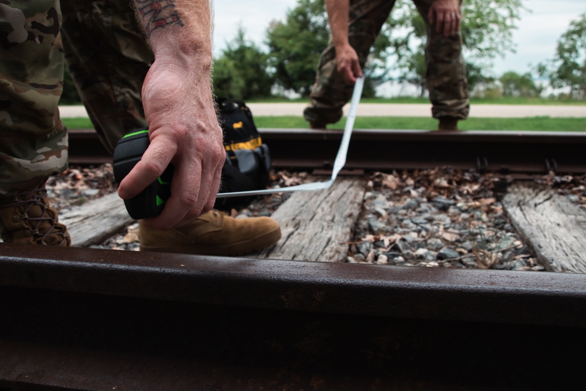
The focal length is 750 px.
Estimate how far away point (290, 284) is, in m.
1.231
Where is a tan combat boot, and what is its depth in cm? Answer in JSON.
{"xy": [213, 235], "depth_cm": 172.6}
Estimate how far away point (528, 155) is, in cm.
257.8
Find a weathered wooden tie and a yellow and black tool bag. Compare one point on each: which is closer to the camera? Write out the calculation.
Weathered wooden tie: at (319, 222), depth: about 202.2 cm
Yellow and black tool bag: at (241, 153), depth: about 232.3 cm
Comparison: 202.2 < 232.3
Answer: weathered wooden tie
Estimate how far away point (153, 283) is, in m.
1.266
